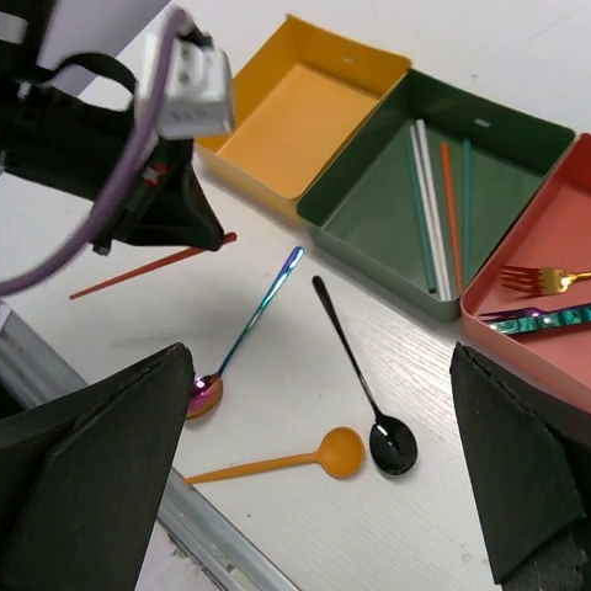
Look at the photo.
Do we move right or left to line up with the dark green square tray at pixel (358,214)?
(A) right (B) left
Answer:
(A) right
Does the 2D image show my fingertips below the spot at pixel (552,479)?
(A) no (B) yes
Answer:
(A) no
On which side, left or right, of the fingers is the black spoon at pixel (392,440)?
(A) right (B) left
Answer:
(A) right
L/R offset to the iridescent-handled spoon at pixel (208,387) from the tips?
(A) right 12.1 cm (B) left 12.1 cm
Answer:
(B) left 12.1 cm
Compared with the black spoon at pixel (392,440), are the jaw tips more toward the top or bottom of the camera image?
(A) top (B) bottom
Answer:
(A) top
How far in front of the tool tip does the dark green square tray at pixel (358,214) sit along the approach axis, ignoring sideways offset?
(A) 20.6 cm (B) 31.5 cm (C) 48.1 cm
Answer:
(B) 31.5 cm
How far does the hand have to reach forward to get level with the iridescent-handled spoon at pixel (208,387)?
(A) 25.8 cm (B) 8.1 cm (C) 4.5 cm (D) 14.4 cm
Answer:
(D) 14.4 cm
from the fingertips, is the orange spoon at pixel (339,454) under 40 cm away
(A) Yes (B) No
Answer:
(A) Yes
